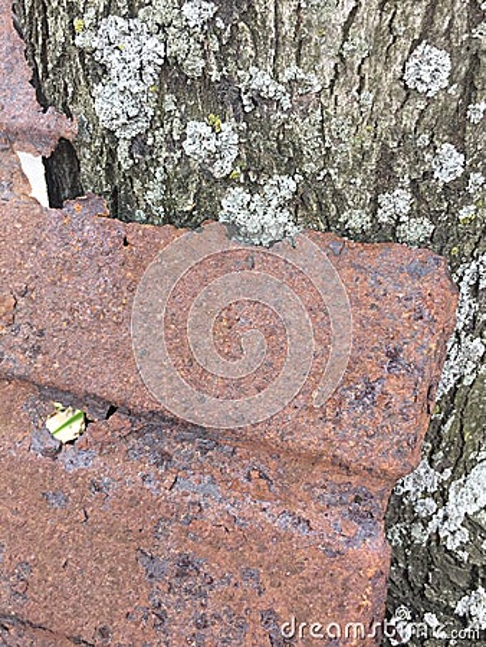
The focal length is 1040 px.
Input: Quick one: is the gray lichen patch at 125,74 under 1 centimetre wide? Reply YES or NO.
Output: NO
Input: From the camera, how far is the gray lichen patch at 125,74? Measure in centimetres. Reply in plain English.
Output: The gray lichen patch at 125,74 appears at a camera distance of 41.0 centimetres.
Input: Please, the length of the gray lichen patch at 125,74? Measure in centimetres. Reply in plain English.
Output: Physically, the gray lichen patch at 125,74 is about 4.8 centimetres in length.
